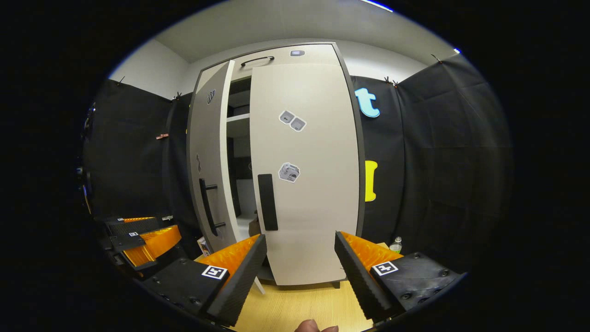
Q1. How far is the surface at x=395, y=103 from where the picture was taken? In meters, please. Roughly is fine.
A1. It's 0.90 m away.

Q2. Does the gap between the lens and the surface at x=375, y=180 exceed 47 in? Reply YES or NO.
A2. NO.

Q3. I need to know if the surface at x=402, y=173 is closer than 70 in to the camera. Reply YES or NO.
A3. YES.

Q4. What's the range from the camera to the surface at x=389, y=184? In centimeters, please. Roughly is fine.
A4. I'd say 95 cm.

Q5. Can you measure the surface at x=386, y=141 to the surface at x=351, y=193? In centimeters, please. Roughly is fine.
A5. 84 cm

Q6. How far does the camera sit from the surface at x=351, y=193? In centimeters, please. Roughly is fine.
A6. Close to 35 cm.

